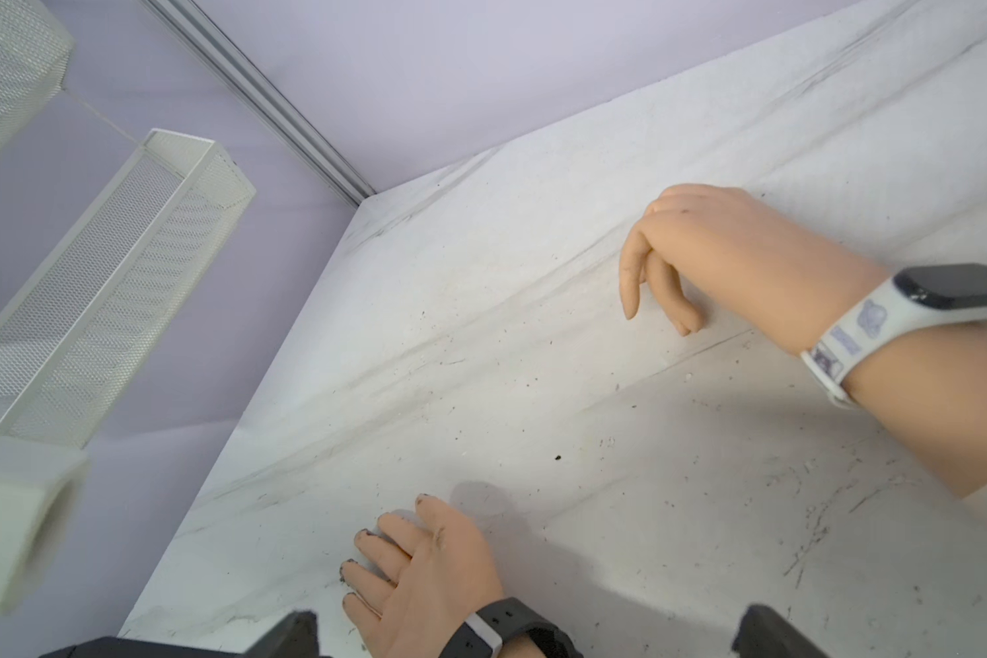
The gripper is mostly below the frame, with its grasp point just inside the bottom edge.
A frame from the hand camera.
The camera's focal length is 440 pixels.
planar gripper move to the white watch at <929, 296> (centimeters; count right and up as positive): [12, 5]
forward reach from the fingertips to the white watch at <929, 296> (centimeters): 7
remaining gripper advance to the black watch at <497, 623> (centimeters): 6
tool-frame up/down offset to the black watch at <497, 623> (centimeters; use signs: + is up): -8
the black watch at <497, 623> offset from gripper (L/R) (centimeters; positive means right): -1
